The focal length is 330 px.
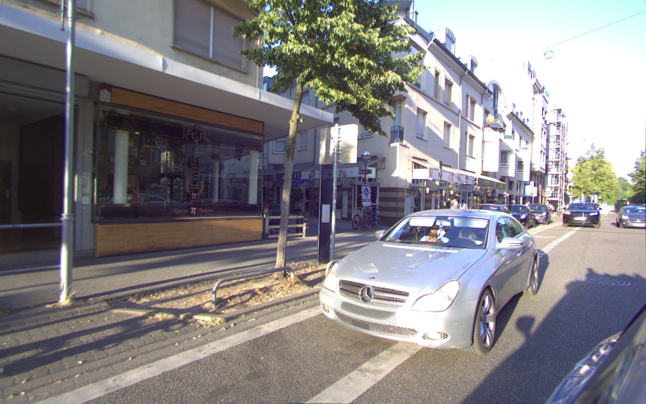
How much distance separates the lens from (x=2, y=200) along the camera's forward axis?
411 inches

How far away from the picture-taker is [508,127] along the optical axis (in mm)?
34334

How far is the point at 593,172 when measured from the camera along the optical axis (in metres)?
53.3

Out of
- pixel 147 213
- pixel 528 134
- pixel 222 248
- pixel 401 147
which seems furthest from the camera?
pixel 528 134

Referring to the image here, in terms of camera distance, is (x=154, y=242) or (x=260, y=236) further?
(x=260, y=236)

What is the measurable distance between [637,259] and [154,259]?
1190cm

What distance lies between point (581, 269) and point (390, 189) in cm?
1070

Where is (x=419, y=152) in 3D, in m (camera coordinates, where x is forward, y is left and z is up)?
(18.95, -5.72, 2.48)

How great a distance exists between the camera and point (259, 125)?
10.4 metres

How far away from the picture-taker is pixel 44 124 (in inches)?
360

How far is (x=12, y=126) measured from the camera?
1028 centimetres

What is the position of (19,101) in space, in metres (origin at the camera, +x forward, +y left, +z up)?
(7.37, 6.60, 2.06)

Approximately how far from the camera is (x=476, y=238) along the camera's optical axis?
484 centimetres

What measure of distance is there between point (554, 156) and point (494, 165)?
35.3 meters

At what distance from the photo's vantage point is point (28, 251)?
21.6 ft

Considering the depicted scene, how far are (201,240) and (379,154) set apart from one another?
474 inches

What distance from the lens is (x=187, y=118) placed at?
8.61 meters

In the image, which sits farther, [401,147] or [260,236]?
[401,147]

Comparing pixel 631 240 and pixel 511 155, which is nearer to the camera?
pixel 631 240

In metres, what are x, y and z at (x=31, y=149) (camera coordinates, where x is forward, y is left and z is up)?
(10.32, 8.87, 1.45)

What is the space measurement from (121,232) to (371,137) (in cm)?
1435

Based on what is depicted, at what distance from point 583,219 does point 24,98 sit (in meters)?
28.0

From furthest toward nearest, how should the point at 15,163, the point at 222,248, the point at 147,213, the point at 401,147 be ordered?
the point at 401,147
the point at 15,163
the point at 222,248
the point at 147,213
